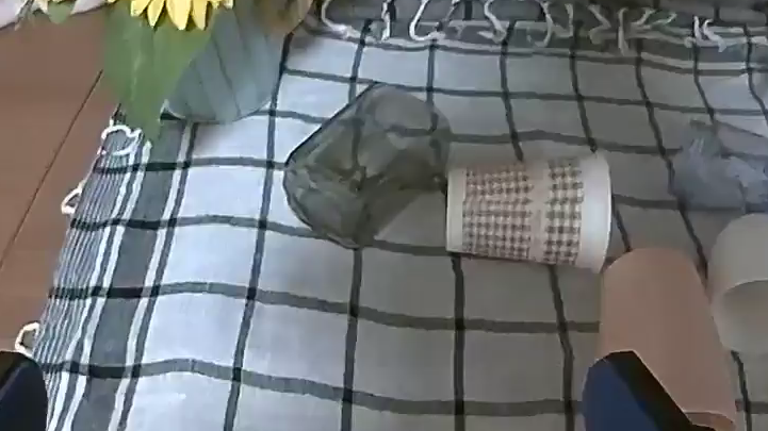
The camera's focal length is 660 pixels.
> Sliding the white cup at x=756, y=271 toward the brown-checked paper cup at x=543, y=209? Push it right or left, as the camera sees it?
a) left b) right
a
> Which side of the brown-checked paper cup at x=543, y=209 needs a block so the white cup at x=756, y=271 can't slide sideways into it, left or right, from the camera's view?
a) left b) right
b
